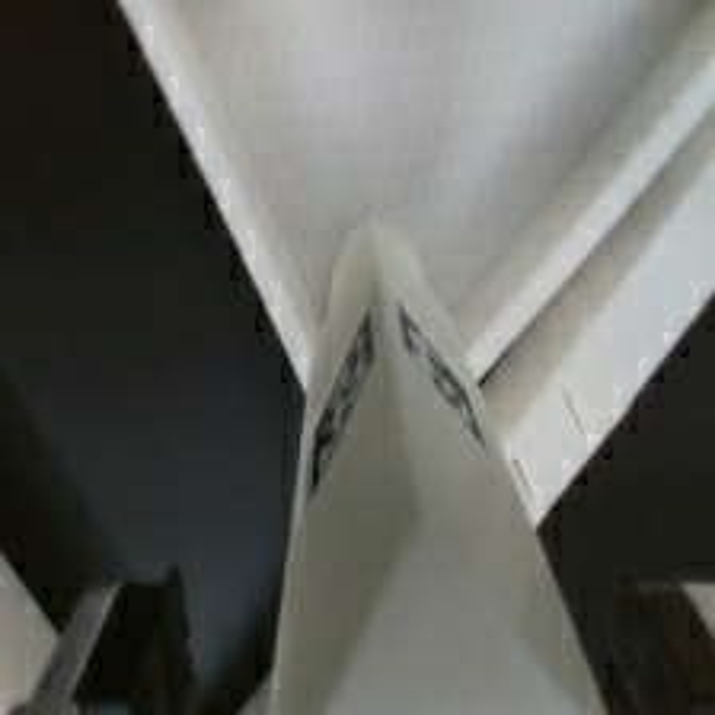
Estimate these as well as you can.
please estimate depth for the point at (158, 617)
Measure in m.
0.079 metres.
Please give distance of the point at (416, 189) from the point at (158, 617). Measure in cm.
12.6 centimetres.
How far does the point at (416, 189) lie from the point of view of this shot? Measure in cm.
17.9 centimetres.
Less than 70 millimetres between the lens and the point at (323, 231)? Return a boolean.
False
